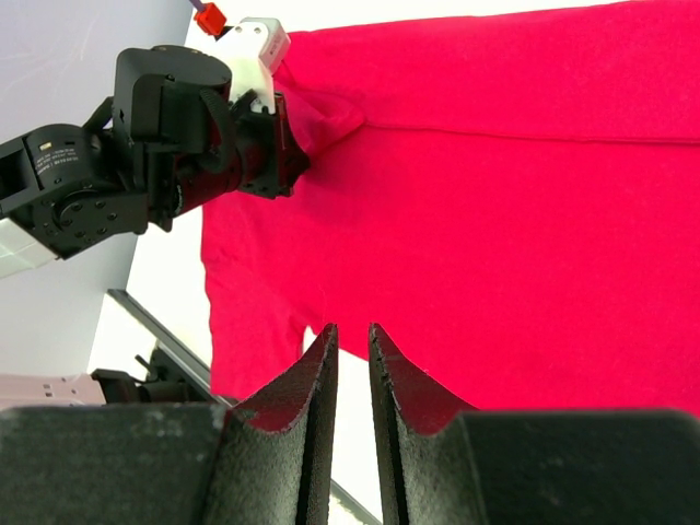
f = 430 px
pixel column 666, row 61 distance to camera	30.5 cm
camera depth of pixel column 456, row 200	39.9 cm
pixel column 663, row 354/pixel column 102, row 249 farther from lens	pixel column 102, row 249
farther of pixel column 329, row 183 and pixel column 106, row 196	pixel column 329, row 183
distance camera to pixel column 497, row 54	37.7 cm
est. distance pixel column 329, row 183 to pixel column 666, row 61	31.7 cm
